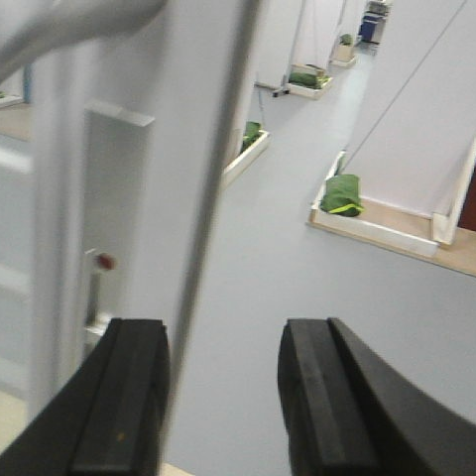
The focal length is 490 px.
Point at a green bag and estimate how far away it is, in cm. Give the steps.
Location: (340, 200)
Opposite edges: (324, 195), (358, 195)
Size in pixels = 358 - 324 = 34 px
Real size ≈ 16.6 cm
Depth = focal length * real size / size in pixels = 490 * 16.6 / 34 = 239.2 cm
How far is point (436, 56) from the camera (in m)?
2.459
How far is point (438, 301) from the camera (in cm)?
203.4
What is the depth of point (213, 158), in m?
0.222
